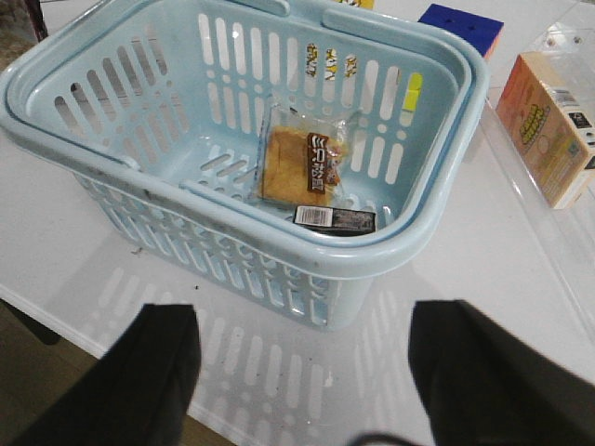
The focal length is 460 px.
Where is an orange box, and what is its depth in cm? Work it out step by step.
Pixel: (548, 125)
Opposite edges: (517, 147), (581, 107)
Span in pixels = √((581 − 517)² + (147 − 107)²) = 75 px
Physical span ≈ 8.2 cm
Depth = focal length × physical span ÷ span in pixels = 460 × 8.2 ÷ 75 = 50.3 cm
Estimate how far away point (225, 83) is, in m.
0.477
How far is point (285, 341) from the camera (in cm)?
40.2
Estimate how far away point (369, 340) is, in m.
0.401
